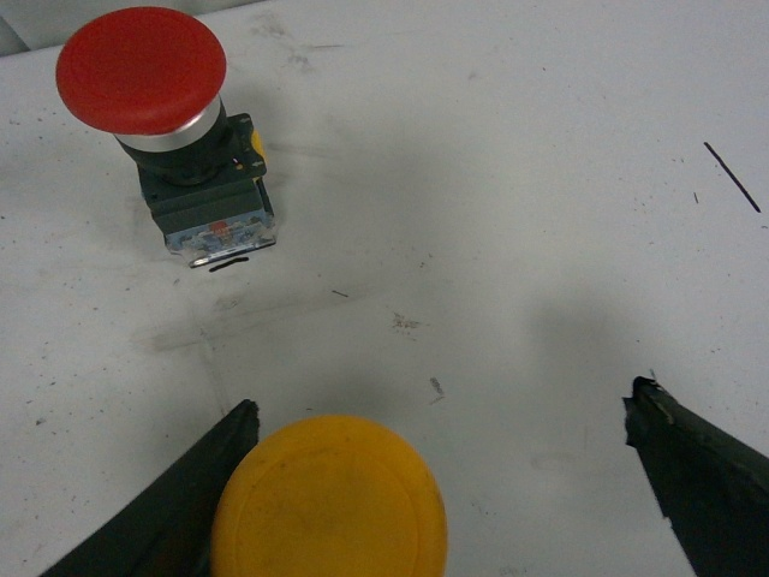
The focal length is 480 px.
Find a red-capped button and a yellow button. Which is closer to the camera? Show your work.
Red-capped button: at (139, 71), depth ~ 11.2 cm
Yellow button: at (332, 498), depth ~ 7.3 cm
Comparison: 7.3 < 11.2
Closer to the camera: yellow button
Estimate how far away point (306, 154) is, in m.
0.194
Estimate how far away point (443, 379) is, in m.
0.160
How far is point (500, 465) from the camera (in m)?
0.150
